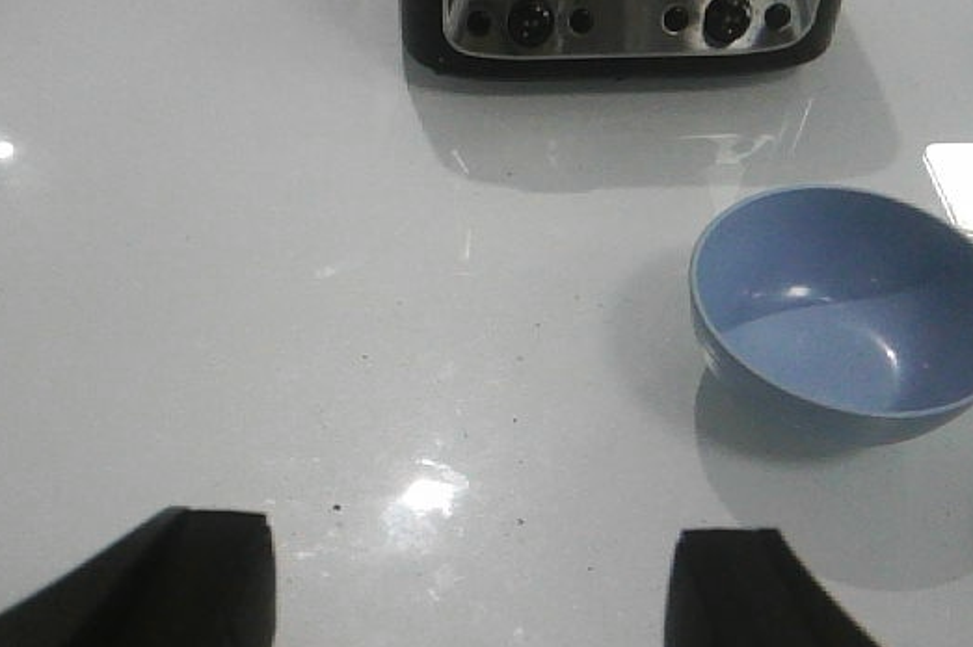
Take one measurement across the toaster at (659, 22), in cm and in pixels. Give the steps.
True span ≈ 25.8 cm
Edge pixels: (402, 22), (834, 22)
Apparent span = 834 - 402 = 432 px
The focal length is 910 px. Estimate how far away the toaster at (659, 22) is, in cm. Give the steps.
Depth = focal length × true span / apparent span = 910 × 25.8 / 432 = 54.3 cm
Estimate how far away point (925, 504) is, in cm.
38.8
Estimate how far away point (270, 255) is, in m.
0.483
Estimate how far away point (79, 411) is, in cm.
41.9
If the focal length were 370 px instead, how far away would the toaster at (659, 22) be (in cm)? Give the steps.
Depth = focal length × true span / apparent span = 370 × 25.8 / 432 = 22.1 cm
